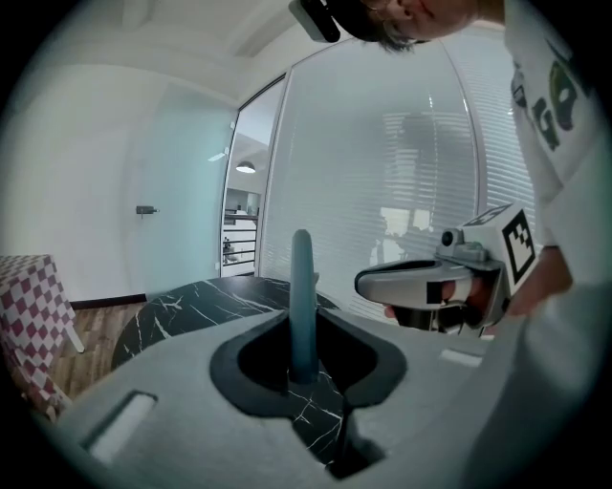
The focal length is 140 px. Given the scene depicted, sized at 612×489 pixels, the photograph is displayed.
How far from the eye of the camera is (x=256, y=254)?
103.0 centimetres

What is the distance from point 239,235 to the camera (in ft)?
7.25

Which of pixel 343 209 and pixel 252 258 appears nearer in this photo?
pixel 343 209

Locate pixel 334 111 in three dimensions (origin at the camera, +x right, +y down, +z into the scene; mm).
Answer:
(145, -709, 608)

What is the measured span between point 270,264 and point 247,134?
2039mm

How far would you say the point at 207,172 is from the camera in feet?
4.30

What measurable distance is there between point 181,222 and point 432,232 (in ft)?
6.37

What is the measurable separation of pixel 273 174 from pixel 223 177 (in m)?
0.99

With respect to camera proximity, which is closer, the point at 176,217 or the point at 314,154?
the point at 314,154

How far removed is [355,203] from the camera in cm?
60.1

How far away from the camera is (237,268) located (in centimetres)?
220.5

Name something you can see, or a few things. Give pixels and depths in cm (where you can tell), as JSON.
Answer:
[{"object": "knife", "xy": [303, 287]}, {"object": "table", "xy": [183, 307], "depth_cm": 41.4}]

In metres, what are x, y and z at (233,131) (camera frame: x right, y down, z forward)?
(-0.893, -1.361, 1.383)

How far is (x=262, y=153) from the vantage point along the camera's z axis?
8.089 ft

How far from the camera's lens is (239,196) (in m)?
3.12

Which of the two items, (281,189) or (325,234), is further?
(281,189)

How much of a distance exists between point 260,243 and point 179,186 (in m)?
1.11

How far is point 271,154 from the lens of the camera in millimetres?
896
